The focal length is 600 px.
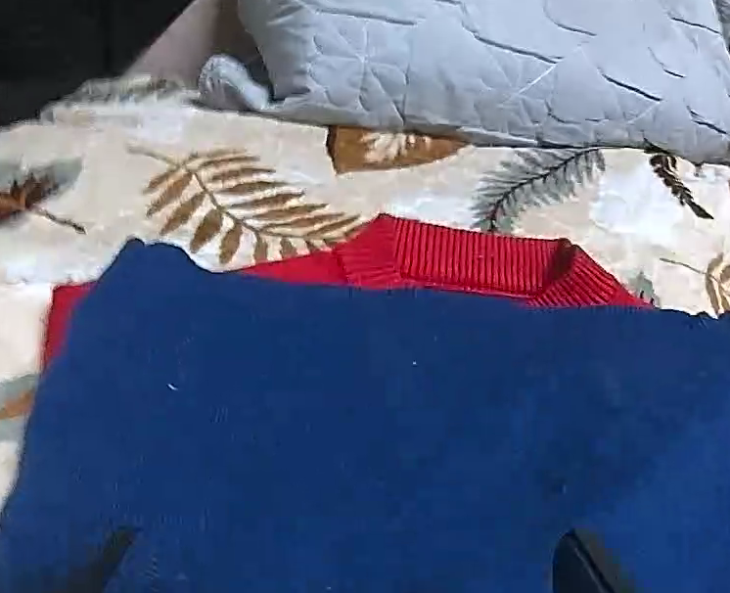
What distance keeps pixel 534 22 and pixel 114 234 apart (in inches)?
15.84

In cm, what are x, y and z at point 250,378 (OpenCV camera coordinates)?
(-4.2, 2.9, 21.4)

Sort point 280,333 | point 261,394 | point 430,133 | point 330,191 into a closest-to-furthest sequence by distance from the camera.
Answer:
point 261,394 < point 280,333 < point 330,191 < point 430,133

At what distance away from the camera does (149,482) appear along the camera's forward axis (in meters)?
0.17

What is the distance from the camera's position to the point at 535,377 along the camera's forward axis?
24.6 centimetres

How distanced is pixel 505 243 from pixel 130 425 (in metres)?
0.23

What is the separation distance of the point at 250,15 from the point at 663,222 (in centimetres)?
39.0

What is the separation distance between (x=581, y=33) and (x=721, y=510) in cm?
46.2

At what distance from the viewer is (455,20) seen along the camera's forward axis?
1.508ft

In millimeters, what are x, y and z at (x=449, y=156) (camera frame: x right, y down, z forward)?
(69, -116, 482)

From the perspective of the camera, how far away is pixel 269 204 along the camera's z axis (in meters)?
0.37

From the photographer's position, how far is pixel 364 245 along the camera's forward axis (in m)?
0.31

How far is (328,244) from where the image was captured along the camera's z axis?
1.126 feet

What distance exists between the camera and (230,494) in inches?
6.79

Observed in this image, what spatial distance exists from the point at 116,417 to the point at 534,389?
6.37 inches

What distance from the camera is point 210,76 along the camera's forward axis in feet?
1.53

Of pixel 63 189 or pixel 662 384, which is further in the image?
pixel 63 189

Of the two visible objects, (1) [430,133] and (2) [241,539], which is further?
(1) [430,133]

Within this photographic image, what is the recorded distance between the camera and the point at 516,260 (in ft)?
1.11

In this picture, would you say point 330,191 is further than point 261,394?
Yes

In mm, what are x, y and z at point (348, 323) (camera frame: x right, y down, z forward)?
(-7, 11, 257)

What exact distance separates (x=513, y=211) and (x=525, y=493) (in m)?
0.27

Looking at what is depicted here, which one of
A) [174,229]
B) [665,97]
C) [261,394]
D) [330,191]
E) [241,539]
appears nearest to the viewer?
[241,539]
